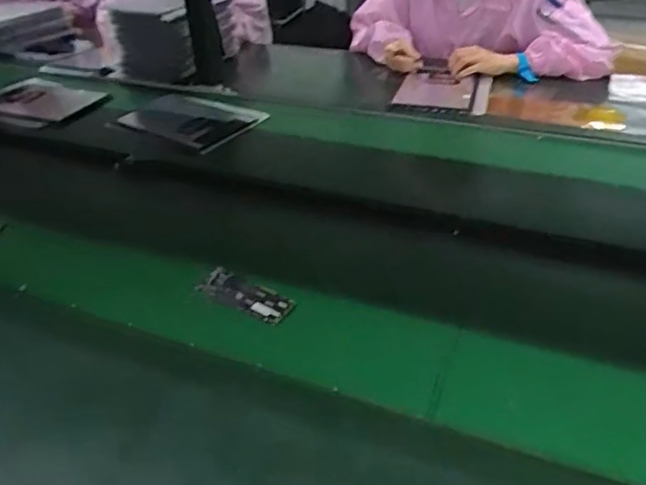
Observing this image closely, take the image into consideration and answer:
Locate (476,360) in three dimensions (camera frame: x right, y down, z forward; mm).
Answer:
(151, 116, 548)

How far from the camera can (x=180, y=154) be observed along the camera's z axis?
3.143ft

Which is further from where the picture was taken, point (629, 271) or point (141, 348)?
point (629, 271)

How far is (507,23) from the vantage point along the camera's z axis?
50.65 inches

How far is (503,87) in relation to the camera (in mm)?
1198

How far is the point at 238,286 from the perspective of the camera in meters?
0.674

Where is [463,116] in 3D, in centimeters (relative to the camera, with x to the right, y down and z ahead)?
(26.5, -23.8, 105.2)

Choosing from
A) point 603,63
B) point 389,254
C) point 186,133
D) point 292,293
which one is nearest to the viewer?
point 292,293

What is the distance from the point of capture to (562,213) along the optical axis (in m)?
0.833

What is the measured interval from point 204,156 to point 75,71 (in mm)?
616

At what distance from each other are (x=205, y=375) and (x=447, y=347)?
0.245 m

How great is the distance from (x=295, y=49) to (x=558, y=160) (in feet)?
2.828

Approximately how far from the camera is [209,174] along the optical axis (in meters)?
0.898

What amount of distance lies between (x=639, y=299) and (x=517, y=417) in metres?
0.271

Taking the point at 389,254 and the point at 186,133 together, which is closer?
the point at 389,254

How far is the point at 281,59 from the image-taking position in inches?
58.53

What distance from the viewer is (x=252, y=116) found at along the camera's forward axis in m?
1.081

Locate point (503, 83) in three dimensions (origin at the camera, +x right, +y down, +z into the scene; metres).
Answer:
(0.392, -0.345, 1.211)

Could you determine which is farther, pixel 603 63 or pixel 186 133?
pixel 603 63

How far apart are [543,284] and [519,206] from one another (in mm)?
195

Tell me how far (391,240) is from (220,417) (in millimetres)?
354

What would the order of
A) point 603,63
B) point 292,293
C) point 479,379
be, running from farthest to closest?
1. point 603,63
2. point 292,293
3. point 479,379

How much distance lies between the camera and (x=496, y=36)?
4.286 ft
